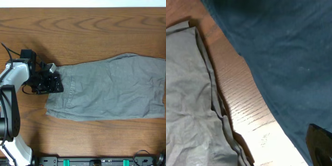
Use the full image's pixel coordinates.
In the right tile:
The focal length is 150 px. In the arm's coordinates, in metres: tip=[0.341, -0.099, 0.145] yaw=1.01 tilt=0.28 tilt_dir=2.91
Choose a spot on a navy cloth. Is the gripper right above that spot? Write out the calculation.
Navy cloth: at (306, 60)
Going straight down, the gripper lands at: (240, 88)
Gap right in the picture ≈ 0.099 m
Gap up in the picture ≈ 0.048 m
Picture right, in the arm's axes = (cos(yaw), sin(yaw)) = (cos(1.01), sin(1.01)) = (0.532, 0.847)
Picture up, in the arm's axes = (-sin(yaw), cos(yaw)) = (-0.847, 0.532)
Move = gap right × picture right + gap up × picture up = 0.099 × (0.532, 0.847) + 0.048 × (-0.847, 0.532) = (0.012, 0.109) m
Target = tip + move = (0.341, -0.099) + (0.012, 0.109) = (0.353, 0.010) m
Distance to move = √(0.012² + 0.109²) = 0.110 m
Lined up (within 0.02 m)? 0.110 ≥ 0.02, so no
